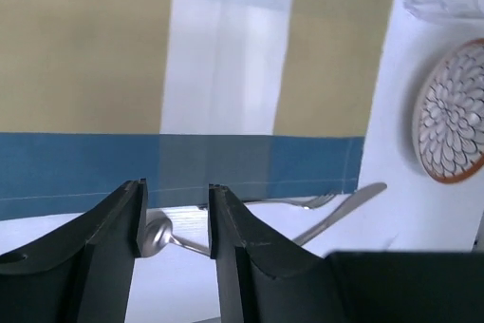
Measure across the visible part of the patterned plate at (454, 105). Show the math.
Actual size ≈ 18.9 cm
Opposite edges: (453, 51), (453, 182)
Size in pixels = 182 - 51 = 131 px
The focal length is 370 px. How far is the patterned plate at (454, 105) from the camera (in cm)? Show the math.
Depth = focal length * actual size / size in pixels = 370 * 18.9 / 131 = 53.4 cm
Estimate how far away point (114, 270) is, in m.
0.105
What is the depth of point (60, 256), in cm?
7.5
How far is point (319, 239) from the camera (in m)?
0.510
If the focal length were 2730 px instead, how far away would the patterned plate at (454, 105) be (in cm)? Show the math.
Depth = focal length * actual size / size in pixels = 2730 * 18.9 / 131 = 393.9 cm
